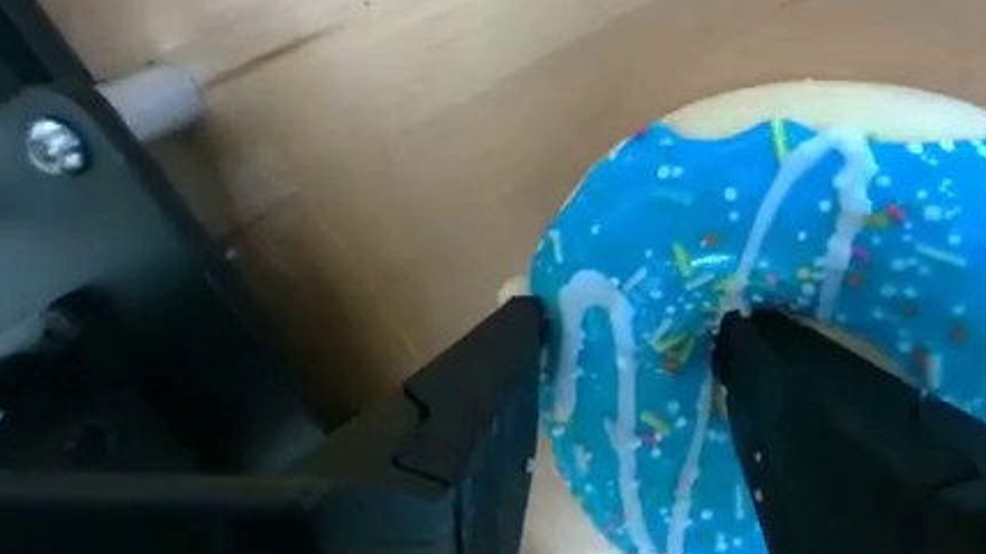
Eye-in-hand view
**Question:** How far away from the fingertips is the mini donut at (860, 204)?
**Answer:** The fingertips are 0.045 m from the mini donut at (860, 204).

